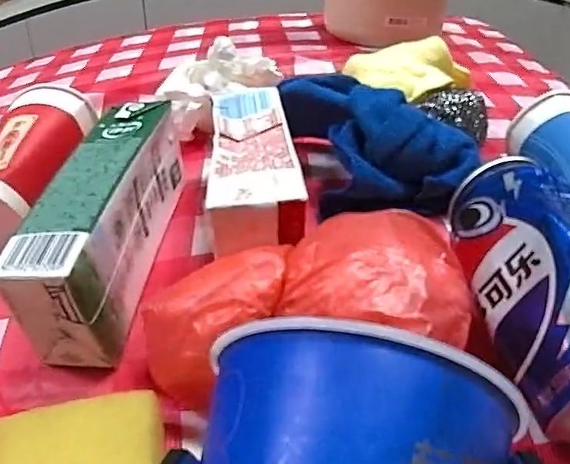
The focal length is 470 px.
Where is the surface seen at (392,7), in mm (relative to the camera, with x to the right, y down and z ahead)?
(95, -223, 411)

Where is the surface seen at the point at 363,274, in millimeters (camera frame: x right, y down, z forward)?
(23, 12, 135)

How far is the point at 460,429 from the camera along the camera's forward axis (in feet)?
0.258

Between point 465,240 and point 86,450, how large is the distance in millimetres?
154

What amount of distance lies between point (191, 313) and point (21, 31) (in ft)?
5.716

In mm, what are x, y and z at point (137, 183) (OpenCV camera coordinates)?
(-63, -23, 194)

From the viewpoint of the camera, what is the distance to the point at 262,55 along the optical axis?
1.399 feet

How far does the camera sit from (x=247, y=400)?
0.086 m

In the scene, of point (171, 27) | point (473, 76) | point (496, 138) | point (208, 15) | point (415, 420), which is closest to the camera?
point (415, 420)

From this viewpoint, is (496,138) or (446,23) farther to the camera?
(446,23)

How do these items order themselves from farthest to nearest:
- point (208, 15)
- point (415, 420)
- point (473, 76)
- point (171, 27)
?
point (208, 15), point (171, 27), point (473, 76), point (415, 420)

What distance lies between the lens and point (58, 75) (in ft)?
1.460

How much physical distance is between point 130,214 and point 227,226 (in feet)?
0.161

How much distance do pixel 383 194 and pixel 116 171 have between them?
12.4 cm

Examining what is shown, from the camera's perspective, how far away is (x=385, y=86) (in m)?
0.284

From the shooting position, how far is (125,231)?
0.599ft

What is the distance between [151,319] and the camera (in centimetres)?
14.6

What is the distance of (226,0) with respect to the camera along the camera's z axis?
146.2 centimetres

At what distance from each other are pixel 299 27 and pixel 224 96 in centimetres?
31.2

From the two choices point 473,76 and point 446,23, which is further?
point 446,23

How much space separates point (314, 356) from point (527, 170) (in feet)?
0.424

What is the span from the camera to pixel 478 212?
0.169 meters

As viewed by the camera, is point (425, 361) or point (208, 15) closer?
point (425, 361)
